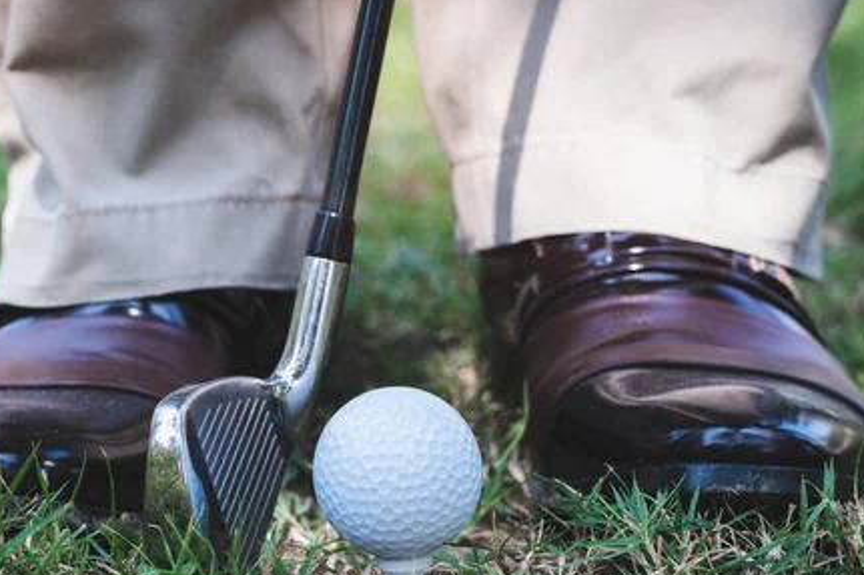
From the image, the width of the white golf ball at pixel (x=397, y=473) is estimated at 43mm.
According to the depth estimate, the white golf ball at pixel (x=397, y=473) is 436mm from the camera.
